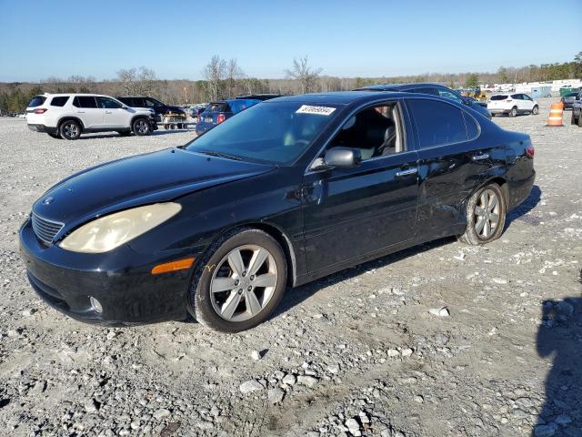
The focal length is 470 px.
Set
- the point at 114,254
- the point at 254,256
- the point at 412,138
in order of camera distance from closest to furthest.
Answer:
the point at 114,254 → the point at 254,256 → the point at 412,138

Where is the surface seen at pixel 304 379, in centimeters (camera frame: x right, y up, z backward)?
(8, -94, -276)

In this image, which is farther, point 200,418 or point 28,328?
point 28,328

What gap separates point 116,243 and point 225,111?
1567 centimetres

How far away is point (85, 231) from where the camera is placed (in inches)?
114

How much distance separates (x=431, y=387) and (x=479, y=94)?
51.5 m

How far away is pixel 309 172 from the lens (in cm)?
345

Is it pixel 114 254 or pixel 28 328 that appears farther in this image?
pixel 28 328

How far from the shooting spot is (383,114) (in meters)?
4.20

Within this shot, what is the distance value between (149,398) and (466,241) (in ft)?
11.9

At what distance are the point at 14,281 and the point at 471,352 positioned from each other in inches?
149

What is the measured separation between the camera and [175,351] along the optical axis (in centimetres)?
306

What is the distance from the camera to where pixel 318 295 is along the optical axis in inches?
153

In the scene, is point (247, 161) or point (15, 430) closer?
point (15, 430)

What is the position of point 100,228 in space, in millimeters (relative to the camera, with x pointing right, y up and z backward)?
(-1156, -63, -2871)

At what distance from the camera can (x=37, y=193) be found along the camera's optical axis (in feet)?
26.3

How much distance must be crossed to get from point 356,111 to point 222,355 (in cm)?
221

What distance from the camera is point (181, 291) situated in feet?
9.68

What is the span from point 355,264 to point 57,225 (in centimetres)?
221

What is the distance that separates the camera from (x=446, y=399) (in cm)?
256

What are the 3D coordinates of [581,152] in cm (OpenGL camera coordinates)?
(699, 159, -1138)

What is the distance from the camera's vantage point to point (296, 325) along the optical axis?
3.40m

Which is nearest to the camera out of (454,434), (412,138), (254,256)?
(454,434)
